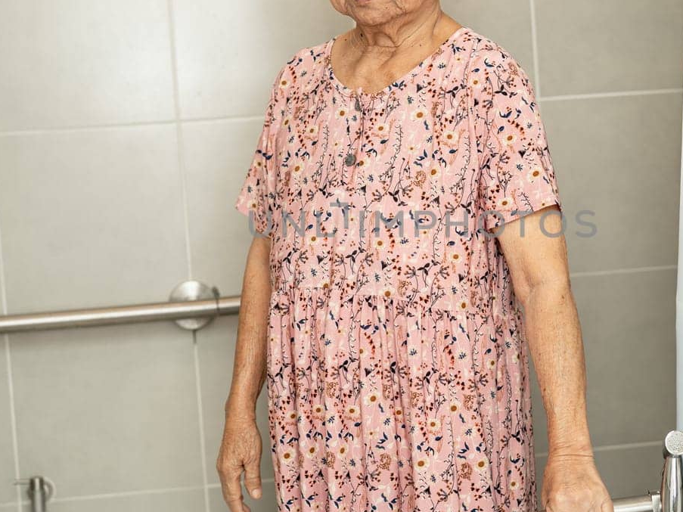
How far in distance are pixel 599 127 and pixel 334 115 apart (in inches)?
27.6

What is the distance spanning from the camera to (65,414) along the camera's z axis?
204cm

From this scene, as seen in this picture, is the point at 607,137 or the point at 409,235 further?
the point at 607,137

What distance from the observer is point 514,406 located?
1.50 meters

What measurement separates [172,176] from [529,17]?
2.38 ft

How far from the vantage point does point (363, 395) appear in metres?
1.46

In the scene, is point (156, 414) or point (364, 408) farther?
point (156, 414)

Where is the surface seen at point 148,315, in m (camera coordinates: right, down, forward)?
(-0.34, 0.11, 1.95)

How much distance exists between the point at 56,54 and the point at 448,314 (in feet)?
3.17

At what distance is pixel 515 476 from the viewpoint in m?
1.49

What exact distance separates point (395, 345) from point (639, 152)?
2.67 ft

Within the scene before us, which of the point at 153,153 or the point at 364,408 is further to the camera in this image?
the point at 153,153

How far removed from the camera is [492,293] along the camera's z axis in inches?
58.0

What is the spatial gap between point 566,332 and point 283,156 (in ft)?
1.66

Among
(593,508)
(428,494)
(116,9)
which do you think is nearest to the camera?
(593,508)

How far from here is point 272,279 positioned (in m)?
1.60

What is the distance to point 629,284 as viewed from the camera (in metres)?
2.04

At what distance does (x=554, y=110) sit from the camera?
2.02m

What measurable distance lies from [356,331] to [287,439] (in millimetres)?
202

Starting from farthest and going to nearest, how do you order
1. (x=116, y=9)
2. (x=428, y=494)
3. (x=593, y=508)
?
(x=116, y=9), (x=428, y=494), (x=593, y=508)

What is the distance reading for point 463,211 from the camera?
144 cm

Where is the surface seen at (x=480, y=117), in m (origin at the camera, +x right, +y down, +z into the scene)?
(0.19, -0.18, 1.43)

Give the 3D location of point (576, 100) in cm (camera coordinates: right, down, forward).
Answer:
(44, -29, 201)
